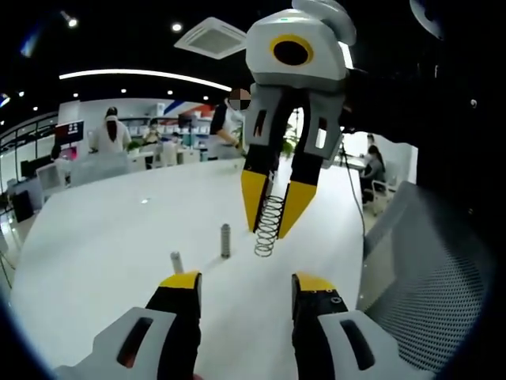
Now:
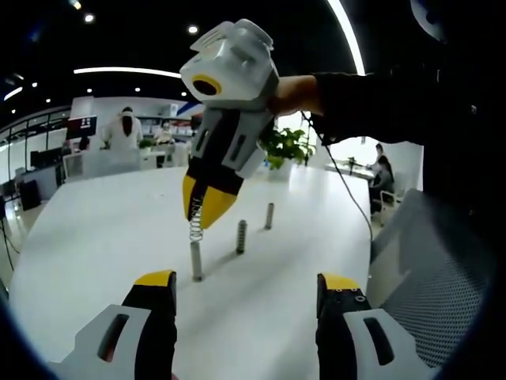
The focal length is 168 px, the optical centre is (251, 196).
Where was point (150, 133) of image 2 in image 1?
[138, 134]
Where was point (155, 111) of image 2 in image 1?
[142, 111]
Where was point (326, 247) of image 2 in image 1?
[316, 246]
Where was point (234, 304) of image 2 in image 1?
[220, 313]
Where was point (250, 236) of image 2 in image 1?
[234, 240]
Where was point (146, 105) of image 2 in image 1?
[133, 106]
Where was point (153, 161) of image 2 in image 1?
[142, 162]
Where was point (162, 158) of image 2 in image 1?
[150, 159]
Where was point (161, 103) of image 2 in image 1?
[148, 103]
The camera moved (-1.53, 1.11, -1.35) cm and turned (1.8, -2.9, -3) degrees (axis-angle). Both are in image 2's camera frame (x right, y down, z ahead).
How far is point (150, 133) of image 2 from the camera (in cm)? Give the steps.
In image 1: (138, 134)
Lens distortion: too large to triangulate
Depth by eye ≈ 376.7 cm
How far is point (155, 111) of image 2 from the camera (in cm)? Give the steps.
In image 1: (142, 111)
Lens distortion: too large to triangulate
Depth by eye ≈ 382.6 cm
